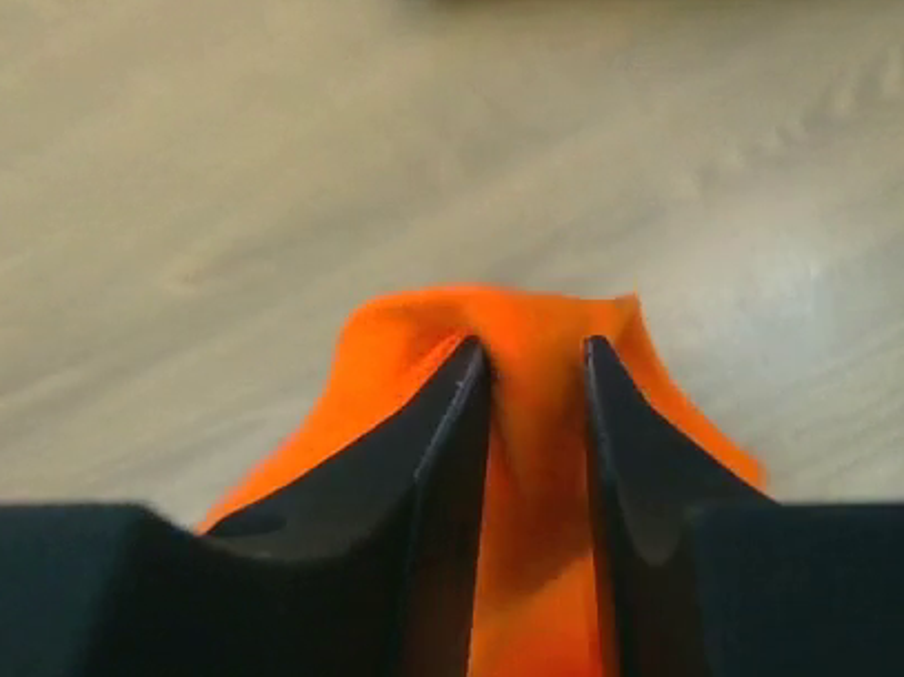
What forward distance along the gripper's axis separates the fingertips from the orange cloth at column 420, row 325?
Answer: 0.9 centimeters
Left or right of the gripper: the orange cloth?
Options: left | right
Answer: left
